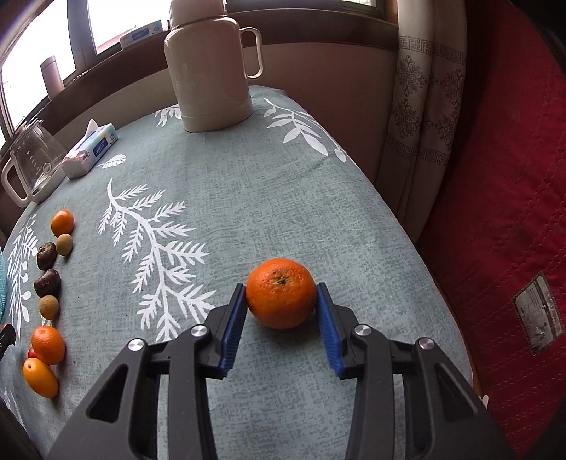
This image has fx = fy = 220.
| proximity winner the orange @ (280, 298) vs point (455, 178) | The orange @ (280, 298) |
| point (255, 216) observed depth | 17.9 cm |
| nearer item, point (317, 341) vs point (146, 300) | Point (317, 341) |
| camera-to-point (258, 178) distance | 20.7 cm |
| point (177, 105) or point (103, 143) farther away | Point (177, 105) |
